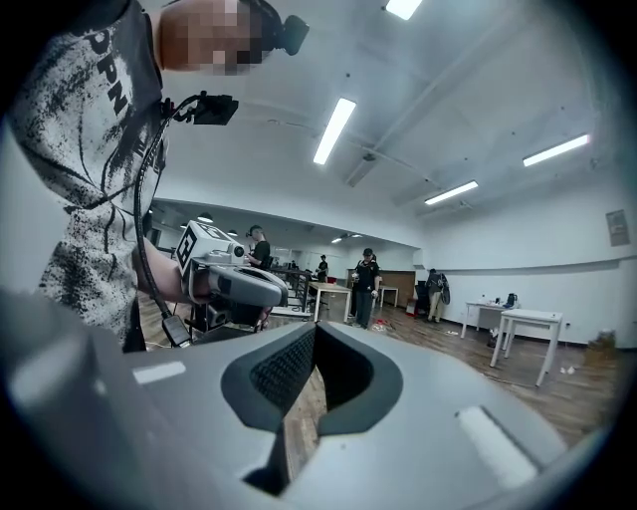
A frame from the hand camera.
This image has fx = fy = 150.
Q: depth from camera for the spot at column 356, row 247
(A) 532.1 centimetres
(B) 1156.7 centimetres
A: (A) 532.1 centimetres
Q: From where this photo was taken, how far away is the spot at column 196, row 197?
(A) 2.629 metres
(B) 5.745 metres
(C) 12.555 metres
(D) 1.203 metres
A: (A) 2.629 metres
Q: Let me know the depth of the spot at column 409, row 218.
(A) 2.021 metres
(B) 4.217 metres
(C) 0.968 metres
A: (B) 4.217 metres
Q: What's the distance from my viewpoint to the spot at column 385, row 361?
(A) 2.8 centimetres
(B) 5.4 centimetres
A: (B) 5.4 centimetres
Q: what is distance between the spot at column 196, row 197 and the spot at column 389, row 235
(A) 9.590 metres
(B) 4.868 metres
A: (B) 4.868 metres
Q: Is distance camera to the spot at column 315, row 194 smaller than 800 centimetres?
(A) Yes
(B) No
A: (A) Yes
